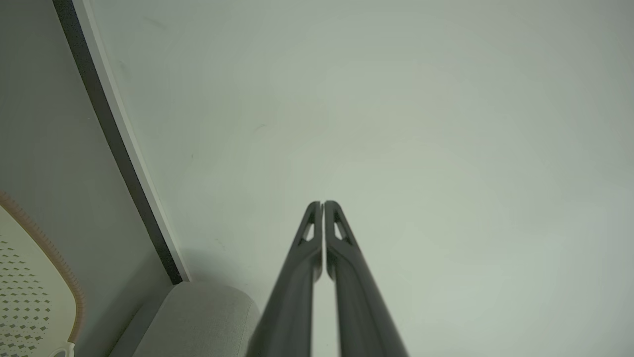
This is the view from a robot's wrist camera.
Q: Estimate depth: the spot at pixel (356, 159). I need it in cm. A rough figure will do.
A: 60 centimetres or so.
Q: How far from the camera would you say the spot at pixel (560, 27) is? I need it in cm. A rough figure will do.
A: Close to 45 centimetres.
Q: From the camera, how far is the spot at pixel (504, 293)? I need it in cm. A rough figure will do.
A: It's about 88 centimetres away.
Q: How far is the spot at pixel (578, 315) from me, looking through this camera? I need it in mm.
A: It's roughly 958 millimetres from the lens.
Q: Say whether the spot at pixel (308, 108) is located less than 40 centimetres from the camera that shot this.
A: no
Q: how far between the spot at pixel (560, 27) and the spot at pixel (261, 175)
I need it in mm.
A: Roughly 720 millimetres.
